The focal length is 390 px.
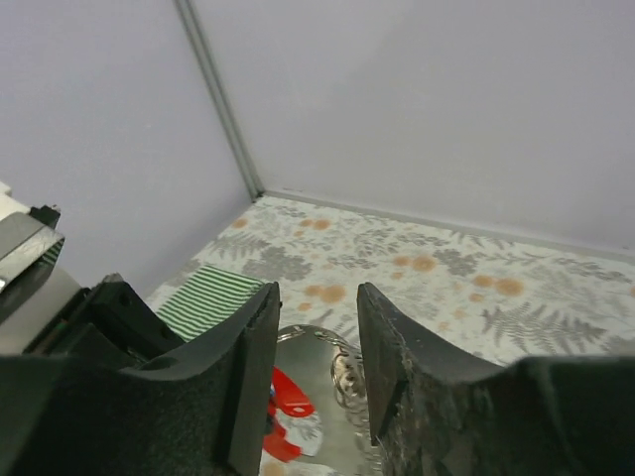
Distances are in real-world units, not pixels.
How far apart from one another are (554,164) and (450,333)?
312 mm

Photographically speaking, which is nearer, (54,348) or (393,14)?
(54,348)

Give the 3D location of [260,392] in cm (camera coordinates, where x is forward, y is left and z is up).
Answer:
(10.7, 1.7, -4.1)

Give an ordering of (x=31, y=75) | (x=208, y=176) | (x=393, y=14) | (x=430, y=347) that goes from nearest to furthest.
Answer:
(x=430, y=347) < (x=393, y=14) < (x=31, y=75) < (x=208, y=176)

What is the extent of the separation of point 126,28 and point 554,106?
0.761 meters

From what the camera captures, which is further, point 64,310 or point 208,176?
point 208,176

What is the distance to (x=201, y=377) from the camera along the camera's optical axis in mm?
63

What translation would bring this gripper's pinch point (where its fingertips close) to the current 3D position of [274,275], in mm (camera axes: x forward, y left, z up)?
(618, 91, -46)

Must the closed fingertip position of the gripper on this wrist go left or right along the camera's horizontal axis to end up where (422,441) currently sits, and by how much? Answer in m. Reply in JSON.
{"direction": "right", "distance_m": 0.017}

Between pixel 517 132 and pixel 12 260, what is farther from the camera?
pixel 517 132

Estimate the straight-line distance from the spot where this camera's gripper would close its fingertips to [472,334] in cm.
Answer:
48.5

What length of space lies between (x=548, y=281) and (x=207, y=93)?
2.629ft

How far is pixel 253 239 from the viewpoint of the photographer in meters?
0.882

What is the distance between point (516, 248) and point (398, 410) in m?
0.685

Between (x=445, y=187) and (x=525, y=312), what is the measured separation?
0.277 metres

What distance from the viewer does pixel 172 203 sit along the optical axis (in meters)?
0.889

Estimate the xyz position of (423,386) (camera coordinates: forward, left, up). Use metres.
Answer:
(0.060, -0.016, -0.022)

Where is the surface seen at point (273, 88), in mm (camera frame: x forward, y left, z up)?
(823, 101, 327)

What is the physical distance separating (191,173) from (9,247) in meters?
0.789

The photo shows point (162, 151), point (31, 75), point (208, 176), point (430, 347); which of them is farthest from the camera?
point (208, 176)

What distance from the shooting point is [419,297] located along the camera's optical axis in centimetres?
64.2

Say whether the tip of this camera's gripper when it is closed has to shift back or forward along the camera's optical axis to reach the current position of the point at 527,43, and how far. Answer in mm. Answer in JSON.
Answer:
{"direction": "forward", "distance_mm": 372}

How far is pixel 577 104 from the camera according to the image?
1.754 feet

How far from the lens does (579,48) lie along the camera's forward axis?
495 millimetres

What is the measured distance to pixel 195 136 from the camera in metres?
0.903

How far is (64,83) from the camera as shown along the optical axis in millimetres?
673

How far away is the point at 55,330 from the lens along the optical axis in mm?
194
